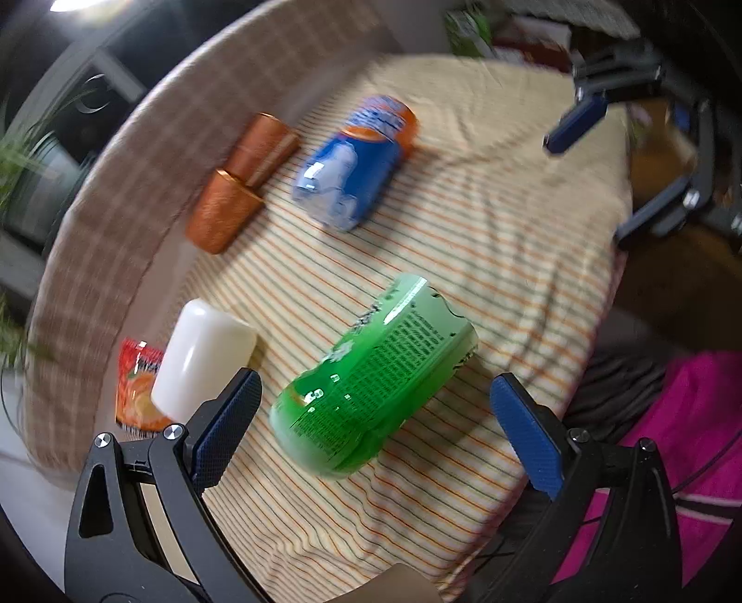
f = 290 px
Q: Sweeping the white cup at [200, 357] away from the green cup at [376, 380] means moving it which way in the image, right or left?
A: left
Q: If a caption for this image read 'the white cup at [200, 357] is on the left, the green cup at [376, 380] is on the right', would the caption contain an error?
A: no
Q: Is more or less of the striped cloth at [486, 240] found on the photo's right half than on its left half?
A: more
